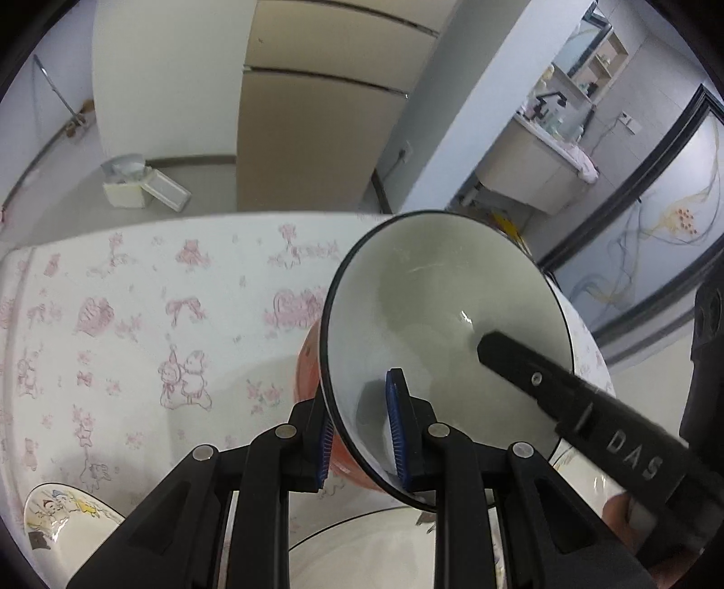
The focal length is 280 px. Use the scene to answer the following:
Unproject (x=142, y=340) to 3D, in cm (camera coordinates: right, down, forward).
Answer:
(-17.7, 2.8, 17.2)

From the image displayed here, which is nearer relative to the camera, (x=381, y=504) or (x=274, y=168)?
(x=381, y=504)

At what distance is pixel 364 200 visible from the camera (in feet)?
4.779

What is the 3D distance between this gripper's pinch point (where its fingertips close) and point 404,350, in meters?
0.025

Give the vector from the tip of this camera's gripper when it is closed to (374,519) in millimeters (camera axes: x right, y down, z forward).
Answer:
(8, 101, 8)

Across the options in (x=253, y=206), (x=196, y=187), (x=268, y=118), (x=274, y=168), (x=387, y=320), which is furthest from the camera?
(x=196, y=187)

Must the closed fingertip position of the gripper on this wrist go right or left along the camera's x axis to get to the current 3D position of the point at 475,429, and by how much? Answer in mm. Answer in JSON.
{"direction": "right", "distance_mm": 60}

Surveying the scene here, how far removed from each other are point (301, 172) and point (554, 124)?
160.5 centimetres

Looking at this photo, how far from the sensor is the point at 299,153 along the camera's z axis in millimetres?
845

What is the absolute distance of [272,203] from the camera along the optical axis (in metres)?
1.026

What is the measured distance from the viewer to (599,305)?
1.351 metres

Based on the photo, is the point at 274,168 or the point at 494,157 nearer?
the point at 274,168

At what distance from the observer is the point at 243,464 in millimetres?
66

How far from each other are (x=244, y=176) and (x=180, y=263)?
0.836 meters

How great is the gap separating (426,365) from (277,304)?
0.141m

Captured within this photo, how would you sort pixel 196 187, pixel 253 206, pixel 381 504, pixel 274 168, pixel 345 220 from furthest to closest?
pixel 196 187 > pixel 253 206 > pixel 274 168 > pixel 345 220 > pixel 381 504

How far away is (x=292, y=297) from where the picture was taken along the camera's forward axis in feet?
0.775

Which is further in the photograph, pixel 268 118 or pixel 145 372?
pixel 268 118

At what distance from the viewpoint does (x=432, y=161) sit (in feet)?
3.445

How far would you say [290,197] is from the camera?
1018mm

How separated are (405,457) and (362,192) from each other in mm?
1122

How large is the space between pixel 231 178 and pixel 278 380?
4.581 feet

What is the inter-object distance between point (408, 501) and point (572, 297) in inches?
83.46

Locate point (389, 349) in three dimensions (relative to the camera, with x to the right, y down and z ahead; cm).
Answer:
(1.3, 2.0, 12.9)

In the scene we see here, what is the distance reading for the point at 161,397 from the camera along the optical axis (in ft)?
0.524

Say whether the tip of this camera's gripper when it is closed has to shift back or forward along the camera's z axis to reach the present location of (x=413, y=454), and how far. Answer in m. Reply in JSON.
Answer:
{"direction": "back", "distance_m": 0.061}

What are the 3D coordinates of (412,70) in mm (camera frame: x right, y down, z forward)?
(156, -719, 610)
